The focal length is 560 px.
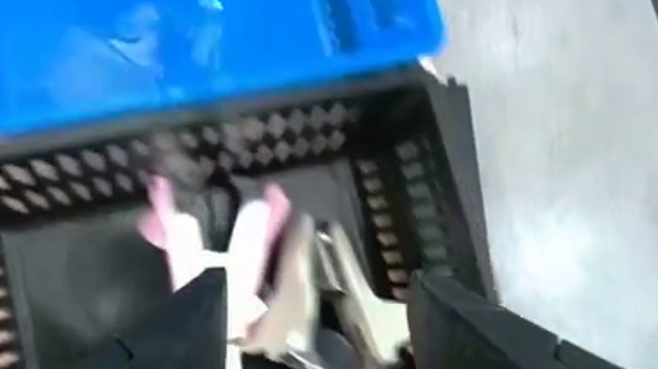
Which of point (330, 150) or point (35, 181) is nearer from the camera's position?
point (35, 181)

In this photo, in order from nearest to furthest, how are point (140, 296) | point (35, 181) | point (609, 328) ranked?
point (35, 181), point (140, 296), point (609, 328)

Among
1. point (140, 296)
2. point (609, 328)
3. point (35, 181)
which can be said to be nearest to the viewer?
point (35, 181)

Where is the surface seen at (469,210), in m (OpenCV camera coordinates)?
(0.042, 0.008, 0.173)

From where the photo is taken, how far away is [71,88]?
189mm

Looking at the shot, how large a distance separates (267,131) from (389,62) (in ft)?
0.14

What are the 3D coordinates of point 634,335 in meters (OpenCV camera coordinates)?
(0.643, 0.321, 1.235)

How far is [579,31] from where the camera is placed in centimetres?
131.8

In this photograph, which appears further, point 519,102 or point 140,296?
point 519,102

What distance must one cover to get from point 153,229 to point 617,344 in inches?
49.94

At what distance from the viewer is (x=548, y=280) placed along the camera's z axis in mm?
1190

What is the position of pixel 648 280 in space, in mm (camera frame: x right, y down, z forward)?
(687, 209, 1269)

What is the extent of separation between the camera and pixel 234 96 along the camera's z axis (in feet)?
0.50

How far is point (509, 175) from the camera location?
1199 millimetres

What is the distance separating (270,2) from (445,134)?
0.09m

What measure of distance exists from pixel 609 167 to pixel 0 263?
4.350 feet

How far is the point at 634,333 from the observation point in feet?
4.05

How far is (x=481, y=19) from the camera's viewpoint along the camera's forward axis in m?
1.24

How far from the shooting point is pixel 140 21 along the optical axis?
201 mm

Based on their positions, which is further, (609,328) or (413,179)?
(609,328)

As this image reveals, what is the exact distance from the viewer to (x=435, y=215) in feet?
0.61

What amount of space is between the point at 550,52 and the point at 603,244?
432mm

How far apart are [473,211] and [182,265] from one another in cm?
9.4
